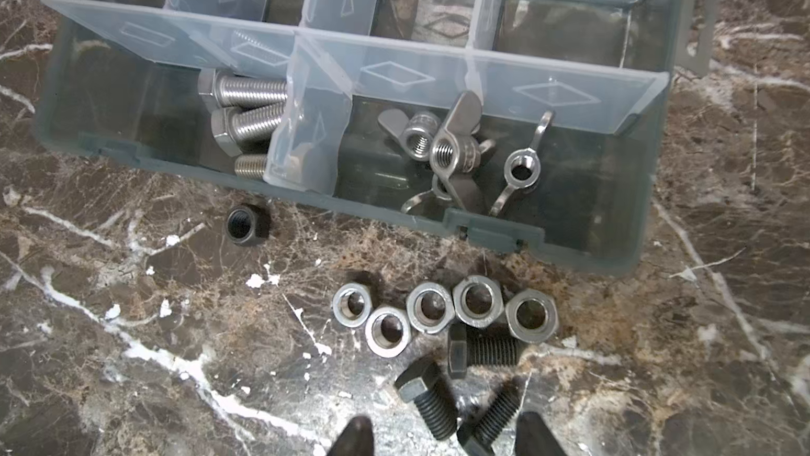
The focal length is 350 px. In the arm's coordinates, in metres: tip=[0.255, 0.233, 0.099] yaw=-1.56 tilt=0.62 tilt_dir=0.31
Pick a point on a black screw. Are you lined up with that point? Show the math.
Black screw: pixel (475, 436)
Where the gripper would land if it went straight down: (473, 367)
Offset right in the image: about -0.001 m
Offset up in the image: about -0.031 m
Image right, in the arm's axes = (cos(yaw), sin(yaw)) = (cos(-1.56), sin(-1.56)) = (0.011, -1.000)
Image up, in the arm's axes = (-sin(yaw), cos(yaw)) = (1.000, 0.011)
Move = offset right * image right + offset up * image up = -0.001 * (0.011, -1.000) + (-0.031) * (1.000, 0.011) = (-0.031, 0.001) m
New position = tip + move = (0.255, 0.233) + (-0.031, 0.001) = (0.224, 0.234) m
Distance to move = sqrt((-0.031)^2 + 0.001^2) = 0.031 m
Lined up (within 0.02 m)? 0.031 >= 0.02, so no
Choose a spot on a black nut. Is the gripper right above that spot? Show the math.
Black nut: pixel (248, 220)
Where the gripper would land if it went straight down: (473, 367)
Offset right in the image: about -0.133 m
Offset up in the image: about 0.070 m
Image right, in the arm's axes = (cos(yaw), sin(yaw)) = (cos(-1.56), sin(-1.56)) = (0.011, -1.000)
Image up, in the arm's axes = (-sin(yaw), cos(yaw)) = (1.000, 0.011)
Move = offset right * image right + offset up * image up = -0.133 * (0.011, -1.000) + 0.070 * (1.000, 0.011) = (0.069, 0.134) m
New position = tip + move = (0.255, 0.233) + (0.069, 0.134) = (0.324, 0.367) m
Distance to move = sqrt(0.069^2 + 0.134^2) = 0.151 m
Lined up (within 0.02 m)? 0.151 >= 0.02, so no
